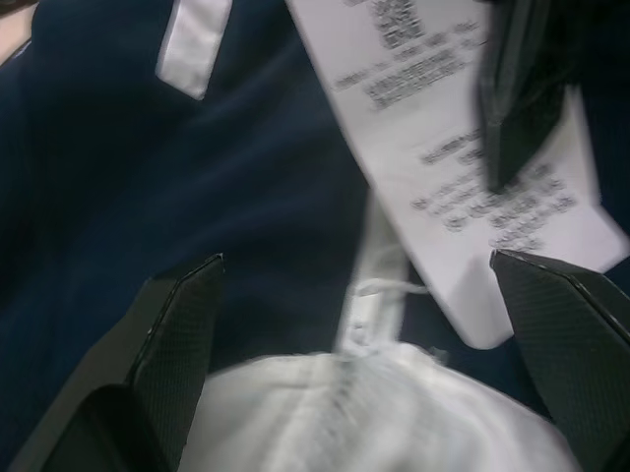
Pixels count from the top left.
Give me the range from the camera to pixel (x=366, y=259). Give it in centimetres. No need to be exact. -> 12 centimetres
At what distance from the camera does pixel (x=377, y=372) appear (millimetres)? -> 101 millimetres
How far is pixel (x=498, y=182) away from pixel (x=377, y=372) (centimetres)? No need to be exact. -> 6 centimetres
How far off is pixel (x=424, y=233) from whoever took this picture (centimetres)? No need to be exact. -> 11 centimetres
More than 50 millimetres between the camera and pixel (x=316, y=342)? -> Yes
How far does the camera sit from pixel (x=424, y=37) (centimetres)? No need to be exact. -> 12 centimetres
